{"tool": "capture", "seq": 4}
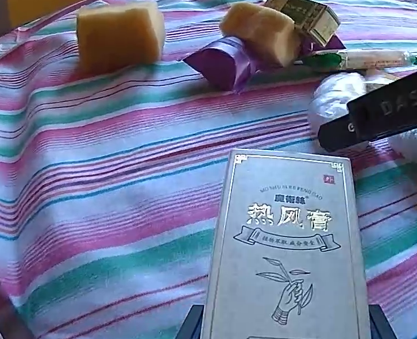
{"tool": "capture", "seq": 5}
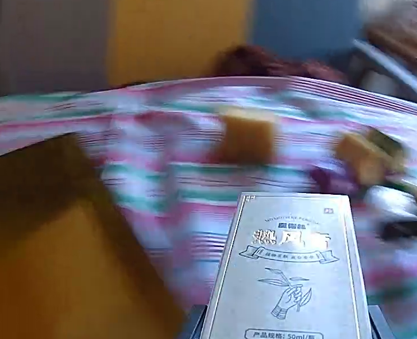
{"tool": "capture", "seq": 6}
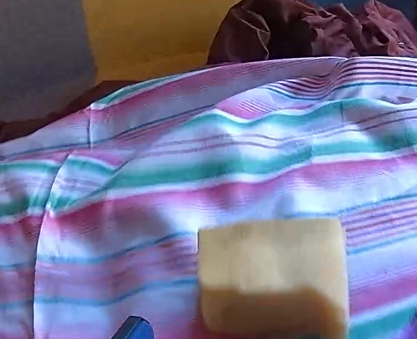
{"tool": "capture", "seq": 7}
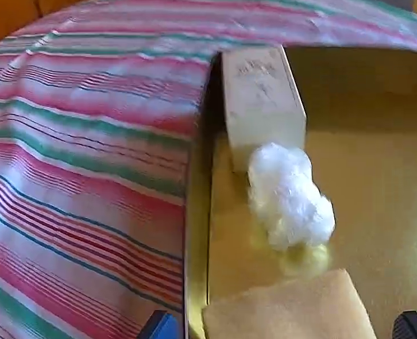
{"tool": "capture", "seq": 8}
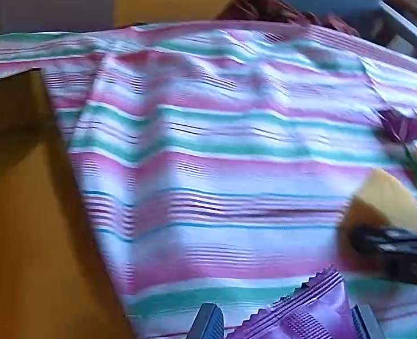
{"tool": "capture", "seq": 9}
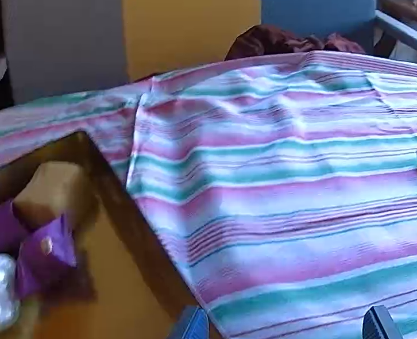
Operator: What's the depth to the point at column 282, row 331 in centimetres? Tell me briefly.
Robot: Depth: 20.5 cm.
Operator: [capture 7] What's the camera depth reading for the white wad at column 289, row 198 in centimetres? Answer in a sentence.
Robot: I'd estimate 19.4 cm.
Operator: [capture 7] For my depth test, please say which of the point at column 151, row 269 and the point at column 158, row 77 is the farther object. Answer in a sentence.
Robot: That's the point at column 158, row 77.
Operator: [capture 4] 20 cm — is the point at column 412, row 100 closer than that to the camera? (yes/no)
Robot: Yes
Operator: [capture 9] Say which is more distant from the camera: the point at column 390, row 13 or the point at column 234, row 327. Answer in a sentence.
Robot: The point at column 390, row 13, it's more distant.
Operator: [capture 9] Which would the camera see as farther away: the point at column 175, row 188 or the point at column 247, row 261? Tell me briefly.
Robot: The point at column 175, row 188.
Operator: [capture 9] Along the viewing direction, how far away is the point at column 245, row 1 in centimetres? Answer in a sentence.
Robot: That's 90.4 cm.
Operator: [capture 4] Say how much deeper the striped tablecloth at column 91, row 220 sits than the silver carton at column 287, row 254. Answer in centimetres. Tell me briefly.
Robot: Estimated 7.8 cm.
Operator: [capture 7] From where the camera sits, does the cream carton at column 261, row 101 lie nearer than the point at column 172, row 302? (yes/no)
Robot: No
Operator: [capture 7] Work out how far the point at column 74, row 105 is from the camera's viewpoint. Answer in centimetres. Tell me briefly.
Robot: Approximately 36.9 cm.
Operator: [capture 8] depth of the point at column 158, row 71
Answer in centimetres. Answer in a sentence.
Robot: Its depth is about 38.1 cm.
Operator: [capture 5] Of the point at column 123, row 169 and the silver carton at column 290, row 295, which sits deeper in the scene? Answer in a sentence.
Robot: It would be the point at column 123, row 169.
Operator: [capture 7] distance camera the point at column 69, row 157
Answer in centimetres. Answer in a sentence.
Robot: It's about 30.7 cm away.
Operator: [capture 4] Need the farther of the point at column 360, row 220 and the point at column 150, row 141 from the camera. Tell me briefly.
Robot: the point at column 150, row 141
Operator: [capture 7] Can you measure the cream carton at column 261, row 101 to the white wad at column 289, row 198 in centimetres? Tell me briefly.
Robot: 7.4 cm or so.
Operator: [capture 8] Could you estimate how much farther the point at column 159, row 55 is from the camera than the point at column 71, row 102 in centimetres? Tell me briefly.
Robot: Approximately 7.0 cm.
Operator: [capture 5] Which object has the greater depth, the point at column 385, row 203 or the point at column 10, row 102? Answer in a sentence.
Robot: The point at column 10, row 102 is the farther one.
